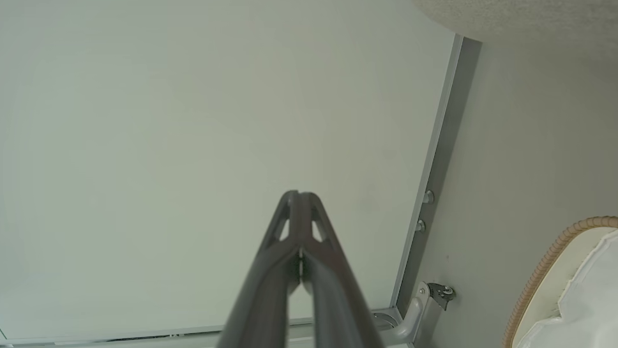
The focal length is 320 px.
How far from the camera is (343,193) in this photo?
812 mm

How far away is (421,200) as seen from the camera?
86.1 cm

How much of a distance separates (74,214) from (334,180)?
62.3 cm

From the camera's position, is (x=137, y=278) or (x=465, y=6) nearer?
(x=465, y=6)

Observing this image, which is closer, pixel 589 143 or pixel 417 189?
pixel 589 143

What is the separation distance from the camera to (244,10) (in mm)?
592

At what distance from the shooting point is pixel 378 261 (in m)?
0.948

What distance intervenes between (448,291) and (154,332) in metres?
0.881

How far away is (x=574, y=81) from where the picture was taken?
0.519 meters

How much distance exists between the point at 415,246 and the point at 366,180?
0.395 metres

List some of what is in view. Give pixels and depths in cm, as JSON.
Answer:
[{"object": "basket", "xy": [548, 260], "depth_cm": 39.1}]

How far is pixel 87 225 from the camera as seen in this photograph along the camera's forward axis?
710mm

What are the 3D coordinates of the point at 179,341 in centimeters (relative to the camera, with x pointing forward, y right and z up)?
(87.8, -38.4, -49.9)

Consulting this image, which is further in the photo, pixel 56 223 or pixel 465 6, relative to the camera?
pixel 56 223

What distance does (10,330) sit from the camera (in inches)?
32.03

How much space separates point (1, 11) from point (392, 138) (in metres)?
0.790

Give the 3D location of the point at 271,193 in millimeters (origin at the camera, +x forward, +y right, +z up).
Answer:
(770, -93, -48)

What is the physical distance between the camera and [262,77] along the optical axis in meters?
0.649
